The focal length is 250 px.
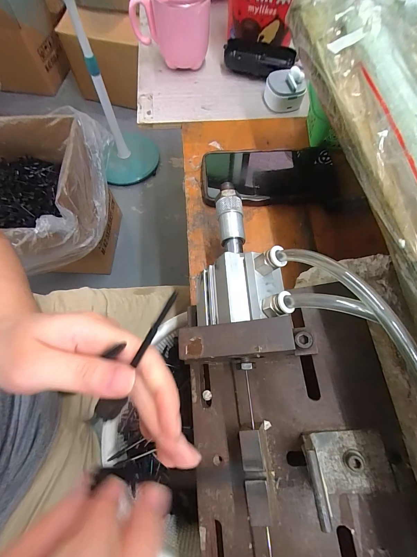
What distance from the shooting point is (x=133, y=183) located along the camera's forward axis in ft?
4.002

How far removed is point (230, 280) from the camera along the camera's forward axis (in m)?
0.186

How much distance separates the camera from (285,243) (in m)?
0.293

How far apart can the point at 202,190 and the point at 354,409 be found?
269mm

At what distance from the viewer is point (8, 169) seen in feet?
2.865

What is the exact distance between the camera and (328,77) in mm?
191

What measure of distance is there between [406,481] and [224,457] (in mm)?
119

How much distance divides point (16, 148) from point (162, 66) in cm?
74.5

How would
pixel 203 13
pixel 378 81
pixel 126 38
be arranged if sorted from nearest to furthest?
pixel 378 81
pixel 203 13
pixel 126 38

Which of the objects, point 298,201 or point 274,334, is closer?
point 274,334

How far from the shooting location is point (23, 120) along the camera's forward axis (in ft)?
2.473

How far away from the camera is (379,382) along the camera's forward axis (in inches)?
7.28

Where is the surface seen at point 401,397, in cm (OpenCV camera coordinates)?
(14.3, 8.8, 18.8)

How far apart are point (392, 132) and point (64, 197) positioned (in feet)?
2.285

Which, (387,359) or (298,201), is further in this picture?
(298,201)

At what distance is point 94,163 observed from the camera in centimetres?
78.5

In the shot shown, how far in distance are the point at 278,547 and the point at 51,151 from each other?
3.568 feet

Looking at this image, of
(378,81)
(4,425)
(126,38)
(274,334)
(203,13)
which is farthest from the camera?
(126,38)

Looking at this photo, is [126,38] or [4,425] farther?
[126,38]

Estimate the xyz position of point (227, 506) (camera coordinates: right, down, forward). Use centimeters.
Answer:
(1.4, 16.4, 18.4)

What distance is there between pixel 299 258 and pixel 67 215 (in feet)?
2.197

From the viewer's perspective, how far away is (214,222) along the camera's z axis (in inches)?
11.82

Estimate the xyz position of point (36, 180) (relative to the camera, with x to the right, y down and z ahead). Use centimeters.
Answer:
(-58.3, -33.1, 86.5)
